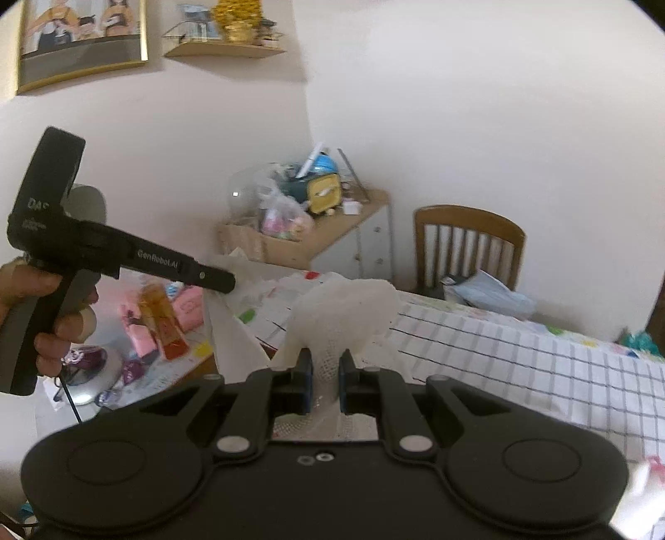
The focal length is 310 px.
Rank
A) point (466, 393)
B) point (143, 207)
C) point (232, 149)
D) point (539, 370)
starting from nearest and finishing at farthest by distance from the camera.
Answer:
point (466, 393) → point (539, 370) → point (143, 207) → point (232, 149)

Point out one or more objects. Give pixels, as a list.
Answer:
- cream mesh-textured cloth (349, 308)

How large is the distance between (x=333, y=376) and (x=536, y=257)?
3.969 feet

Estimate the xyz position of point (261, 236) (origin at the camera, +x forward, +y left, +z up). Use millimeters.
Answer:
(844, 182, 132)

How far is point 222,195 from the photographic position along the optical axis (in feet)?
3.142

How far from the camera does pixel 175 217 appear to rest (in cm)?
82.7

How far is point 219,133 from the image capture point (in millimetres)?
886

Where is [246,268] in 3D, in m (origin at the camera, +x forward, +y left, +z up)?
(0.265, 0.071, 0.013)

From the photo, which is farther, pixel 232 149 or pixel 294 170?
pixel 294 170

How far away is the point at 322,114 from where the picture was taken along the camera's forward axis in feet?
3.939

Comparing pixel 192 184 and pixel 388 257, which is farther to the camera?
pixel 388 257

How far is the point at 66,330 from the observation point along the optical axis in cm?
15.4

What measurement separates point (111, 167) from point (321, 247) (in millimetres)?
632

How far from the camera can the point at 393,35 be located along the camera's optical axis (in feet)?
2.873

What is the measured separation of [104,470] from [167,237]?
903 mm

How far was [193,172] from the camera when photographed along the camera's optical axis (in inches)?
33.14

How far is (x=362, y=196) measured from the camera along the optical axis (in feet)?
3.923

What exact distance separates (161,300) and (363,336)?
49.2 centimetres
